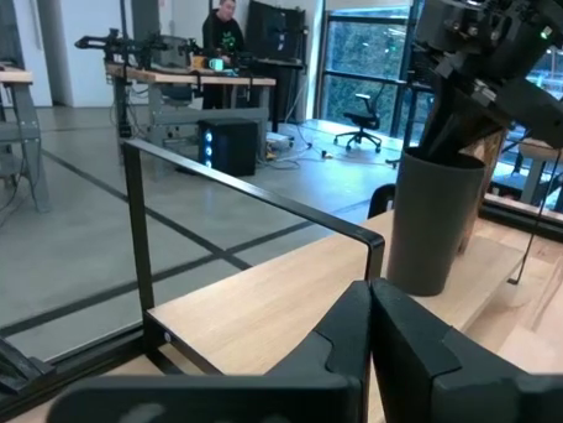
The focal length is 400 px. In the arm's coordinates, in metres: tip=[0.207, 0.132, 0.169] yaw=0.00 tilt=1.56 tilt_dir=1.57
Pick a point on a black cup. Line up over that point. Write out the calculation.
Black cup: pixel (437, 192)
Going straight down, the gripper lands: below the picture
Gap right in the picture ≈ 0.085 m
Gap up in the picture ≈ 0.231 m
Picture right, in the arm's axes = (cos(yaw), sin(yaw)) = (cos(0.00), sin(0.00)) = (1.000, 0.000)
Picture up, in the arm's axes = (-sin(yaw), cos(yaw)) = (0.000, 1.000)
Move = gap right · picture right + gap up · picture up = 0.085 · (1.000, 0.000) + 0.231 · (0.000, 1.000) = (0.085, 0.231) m
Goal = tip + move = (0.207, 0.132) + (0.085, 0.231) = (0.292, 0.363) m
Length of the move = √(0.085² + 0.231²) = 0.246 m
Lined up already (within 0.02 m)? 0.246 ≥ 0.02, so no
